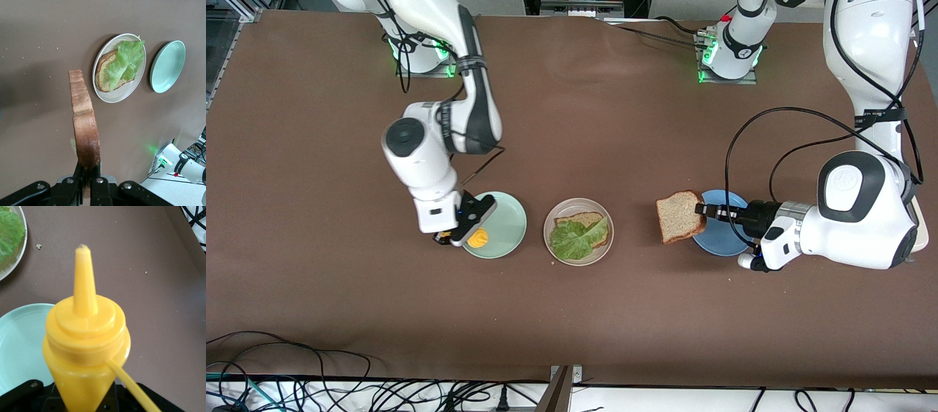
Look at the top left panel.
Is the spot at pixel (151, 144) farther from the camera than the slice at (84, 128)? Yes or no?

yes

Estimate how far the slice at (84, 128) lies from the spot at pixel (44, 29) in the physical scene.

264mm

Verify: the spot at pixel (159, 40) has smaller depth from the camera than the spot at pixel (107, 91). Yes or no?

no

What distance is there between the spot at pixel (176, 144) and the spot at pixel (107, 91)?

965mm

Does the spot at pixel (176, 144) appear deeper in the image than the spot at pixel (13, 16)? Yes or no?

yes

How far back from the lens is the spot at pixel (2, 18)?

271mm

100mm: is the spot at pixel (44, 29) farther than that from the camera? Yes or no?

yes

